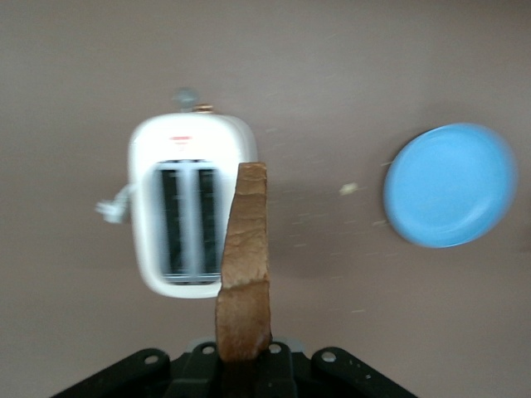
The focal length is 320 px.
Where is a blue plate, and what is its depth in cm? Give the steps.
Location: (450, 186)
Edges: (385, 207), (515, 164)
Apparent size = √((515 - 385)² + (207 - 164)²) = 137 px
Physical size ≈ 23.1 cm
Distance = focal length × physical size / apparent size = 320 × 23.1 / 137 = 54.0 cm
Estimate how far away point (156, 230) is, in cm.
36.6
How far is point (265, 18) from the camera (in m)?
0.473
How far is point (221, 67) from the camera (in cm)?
48.6
